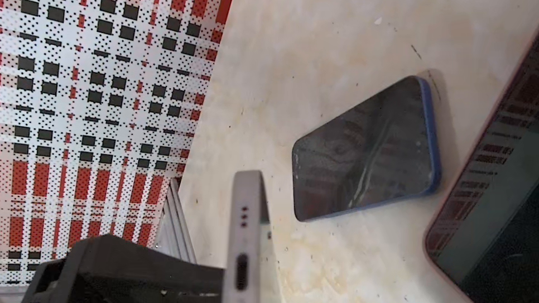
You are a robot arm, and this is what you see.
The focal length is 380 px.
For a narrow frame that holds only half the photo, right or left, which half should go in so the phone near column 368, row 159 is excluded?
left
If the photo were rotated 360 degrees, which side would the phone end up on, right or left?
right
